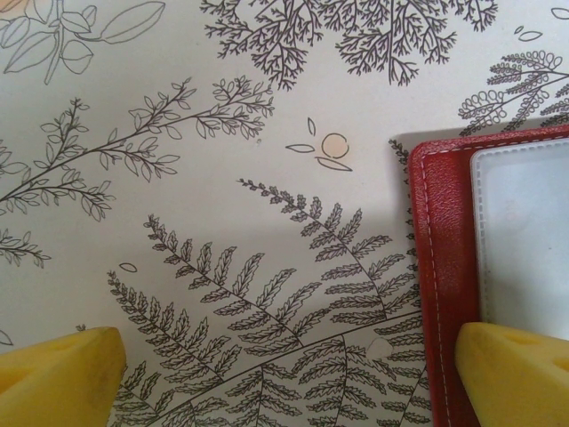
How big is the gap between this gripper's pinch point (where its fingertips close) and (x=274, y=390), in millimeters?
17

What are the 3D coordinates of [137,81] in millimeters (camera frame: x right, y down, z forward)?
(-43, -38, 99)

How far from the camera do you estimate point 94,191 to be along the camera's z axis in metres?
0.099

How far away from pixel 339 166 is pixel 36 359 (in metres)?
0.084

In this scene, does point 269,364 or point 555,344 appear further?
point 269,364

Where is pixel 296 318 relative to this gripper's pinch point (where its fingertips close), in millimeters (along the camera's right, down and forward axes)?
(1, -5, 4)

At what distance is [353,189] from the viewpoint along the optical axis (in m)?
0.097

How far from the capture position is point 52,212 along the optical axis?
10.0 centimetres

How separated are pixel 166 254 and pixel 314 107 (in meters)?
0.059

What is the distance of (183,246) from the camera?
0.098 meters

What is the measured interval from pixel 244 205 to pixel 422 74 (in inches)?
2.43

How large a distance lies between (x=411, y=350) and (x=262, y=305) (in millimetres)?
43

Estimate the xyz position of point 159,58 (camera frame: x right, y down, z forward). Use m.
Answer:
(-0.037, -0.045, 0.098)

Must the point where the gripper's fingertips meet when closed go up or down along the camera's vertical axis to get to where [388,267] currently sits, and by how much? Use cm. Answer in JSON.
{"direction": "up", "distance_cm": 2.0}

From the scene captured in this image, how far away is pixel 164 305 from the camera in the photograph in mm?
99

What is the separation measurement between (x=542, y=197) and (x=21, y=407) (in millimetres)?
121

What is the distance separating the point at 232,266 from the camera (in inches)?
3.85

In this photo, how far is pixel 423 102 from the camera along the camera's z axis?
0.096 m

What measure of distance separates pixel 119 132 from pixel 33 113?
0.026 m

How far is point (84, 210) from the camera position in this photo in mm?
99

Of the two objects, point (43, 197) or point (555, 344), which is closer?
point (555, 344)

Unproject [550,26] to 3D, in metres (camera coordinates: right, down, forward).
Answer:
(0.073, -0.052, 0.095)

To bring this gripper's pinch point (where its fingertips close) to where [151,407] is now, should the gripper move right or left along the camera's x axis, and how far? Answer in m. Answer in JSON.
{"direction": "left", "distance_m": 0.041}

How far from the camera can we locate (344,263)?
0.097 m

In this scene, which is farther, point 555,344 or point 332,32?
point 332,32
